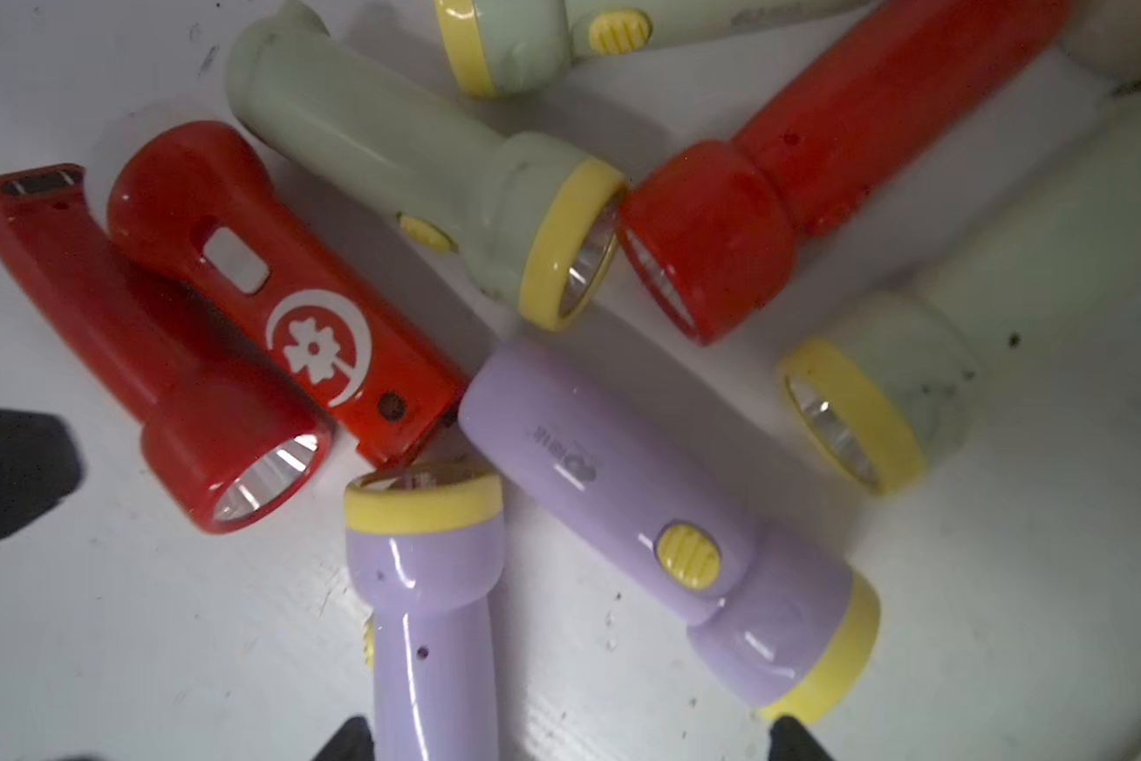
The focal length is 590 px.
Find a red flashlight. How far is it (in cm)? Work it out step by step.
Location: (719, 220)
Opposite edges: (808, 66), (897, 171)
Apparent size = sqrt((897 - 808)**2 + (171 - 66)**2) = 138 px
Actual size ~ 3.3 cm
Distance = focal length * actual size / apparent size = 590 * 3.3 / 138 = 14.1 cm
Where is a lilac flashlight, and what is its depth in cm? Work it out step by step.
Location: (777, 609)
Opposite edges: (485, 364), (853, 683)
Apparent size = sqrt((853 - 485)**2 + (683 - 364)**2) = 487 px
Actual size ~ 11.8 cm
Distance = focal length * actual size / apparent size = 590 * 11.8 / 487 = 14.3 cm
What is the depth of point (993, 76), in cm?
14.5
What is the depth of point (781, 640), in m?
0.14
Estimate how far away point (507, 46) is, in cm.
15.7
